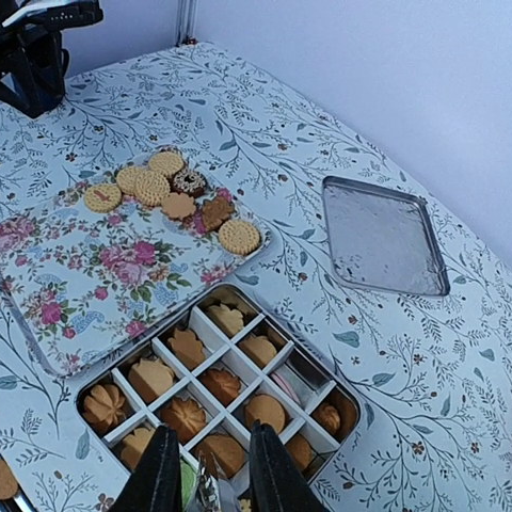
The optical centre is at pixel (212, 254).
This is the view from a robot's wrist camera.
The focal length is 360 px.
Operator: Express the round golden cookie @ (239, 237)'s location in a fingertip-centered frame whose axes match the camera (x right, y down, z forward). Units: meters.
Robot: (0.031, -0.071, 0.325)
